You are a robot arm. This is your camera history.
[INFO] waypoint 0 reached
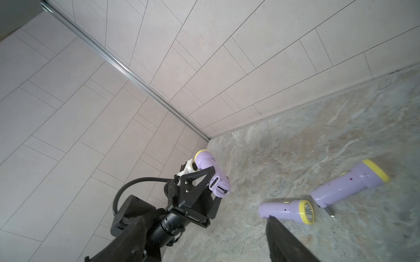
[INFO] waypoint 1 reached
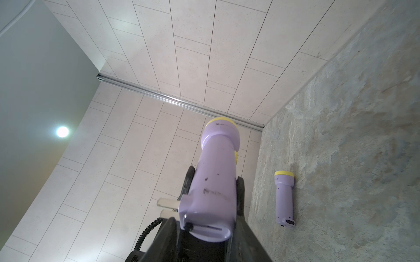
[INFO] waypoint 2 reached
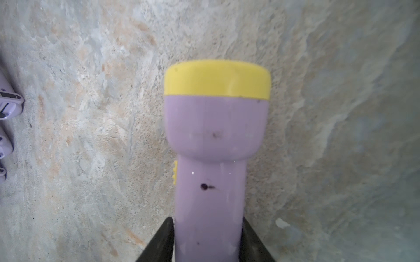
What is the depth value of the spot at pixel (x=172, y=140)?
Approx. 2.6 in.
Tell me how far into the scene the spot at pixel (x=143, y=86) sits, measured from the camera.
Approx. 4.5 in.
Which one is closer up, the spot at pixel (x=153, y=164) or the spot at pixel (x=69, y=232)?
The spot at pixel (x=153, y=164).
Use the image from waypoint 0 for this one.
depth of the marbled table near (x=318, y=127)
Approx. 17.2 in.
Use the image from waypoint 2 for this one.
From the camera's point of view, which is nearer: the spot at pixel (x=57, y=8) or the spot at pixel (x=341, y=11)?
The spot at pixel (x=341, y=11).
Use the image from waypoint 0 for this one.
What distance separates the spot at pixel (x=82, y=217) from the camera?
Approx. 23.0 in.
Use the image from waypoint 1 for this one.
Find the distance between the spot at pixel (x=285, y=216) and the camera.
Approx. 13.5 in.
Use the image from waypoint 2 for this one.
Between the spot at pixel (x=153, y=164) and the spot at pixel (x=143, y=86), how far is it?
Approx. 2.3 in.
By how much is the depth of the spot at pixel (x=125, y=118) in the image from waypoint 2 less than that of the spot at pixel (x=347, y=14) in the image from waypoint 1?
7.5 in.
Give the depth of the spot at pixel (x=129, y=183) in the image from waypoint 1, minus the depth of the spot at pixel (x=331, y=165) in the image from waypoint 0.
13.3 in.
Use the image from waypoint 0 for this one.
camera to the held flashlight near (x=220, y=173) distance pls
Approx. 11.5 in.
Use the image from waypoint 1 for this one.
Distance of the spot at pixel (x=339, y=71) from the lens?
Approx. 13.3 in.
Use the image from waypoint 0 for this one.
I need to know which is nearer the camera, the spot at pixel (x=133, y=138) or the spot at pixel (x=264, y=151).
The spot at pixel (x=264, y=151).
